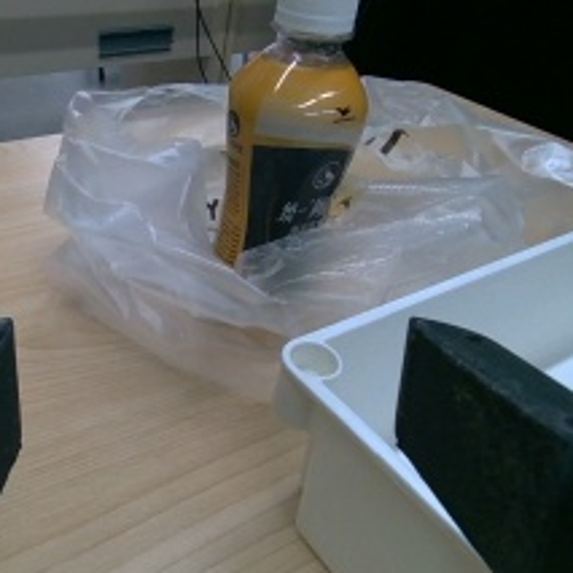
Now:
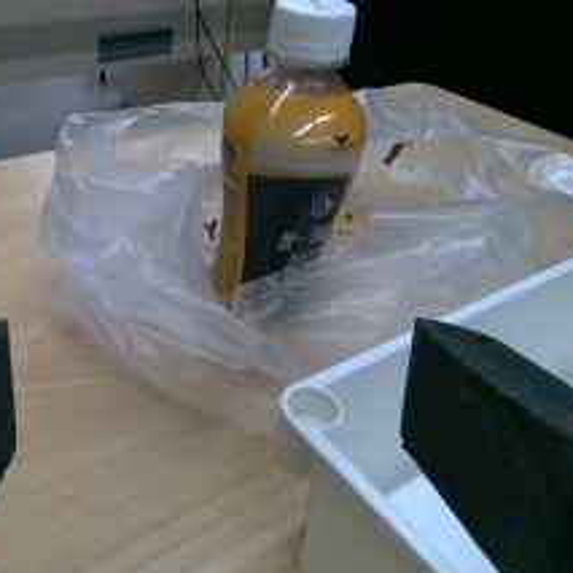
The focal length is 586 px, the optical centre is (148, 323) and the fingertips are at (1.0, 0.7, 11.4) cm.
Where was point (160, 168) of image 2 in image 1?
[164, 145]
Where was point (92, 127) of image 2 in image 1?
[99, 105]
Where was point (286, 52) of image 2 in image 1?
[293, 26]
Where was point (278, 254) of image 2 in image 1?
[279, 225]
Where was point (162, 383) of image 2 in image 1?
[164, 350]
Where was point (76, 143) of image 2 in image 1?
[84, 116]
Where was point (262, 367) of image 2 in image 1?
[264, 324]
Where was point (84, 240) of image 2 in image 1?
[92, 206]
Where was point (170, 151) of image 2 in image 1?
[174, 132]
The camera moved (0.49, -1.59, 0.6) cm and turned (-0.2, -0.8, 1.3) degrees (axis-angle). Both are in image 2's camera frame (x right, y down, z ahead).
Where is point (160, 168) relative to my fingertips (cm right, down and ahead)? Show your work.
In image 1: (164, 145)
Lens distortion: small
With the camera's turn undone = (164, 145) rotated by (0.2, 0.8, -1.3) degrees = (168, 142)
Parallax in y = 142 - 168 = -26 px
Pixels from centre = 142 - 323 = -181 px
Depth = (focal length * move down - pixels from centre * move ahead) / parallax = (586 * (-1.59) - (-181) * 0.6) / (-26) = (-931.74 - (-108.6)) / (-26) = -823.14 / (-26) = 31.7 cm
Right of the camera = (x - centre x) * depth / focal length = (160 - 148) * 31.7 / 586 = 0.6 cm
Down from the camera = (y - centre y) * depth / focal length = (168 - 323) * 31.7 / 586 = -8.4 cm
From the fingertips = (right, down, depth) - fingertips = (0.6, -8.4, 31.7) - (1.0, 0.7, 11.4) = (-0.4, -9.1, 20.3) cm
If I closed now, would that point be between the fingertips? no
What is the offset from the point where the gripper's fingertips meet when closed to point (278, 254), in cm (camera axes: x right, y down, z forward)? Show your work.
In image 1: (279, 225)
Lens distortion: small
With the camera's turn undone = (279, 225) rotated by (0.2, 0.8, -1.3) degrees = (285, 220)
Parallax in y = 220 - 254 = -34 px
Pixels from centre = 220 - 323 = -103 px
Depth = (focal length * move down - pixels from centre * move ahead) / parallax = (586 * (-1.59) - (-103) * 0.6) / (-34) = (-931.74 - (-61.8)) / (-34) = -869.94 / (-34) = 25.6 cm
Right of the camera = (x - centre x) * depth / focal length = (278 - 148) * 25.6 / 586 = 5.7 cm
Down from the camera = (y - centre y) * depth / focal length = (254 - 323) * 25.6 / 586 = -3.0 cm
From the fingertips = (right, down, depth) - fingertips = (5.7, -3.0, 25.6) - (1.0, 0.7, 11.4) = (4.7, -3.7, 14.2) cm
If I closed now, would that point be between the fingertips? no
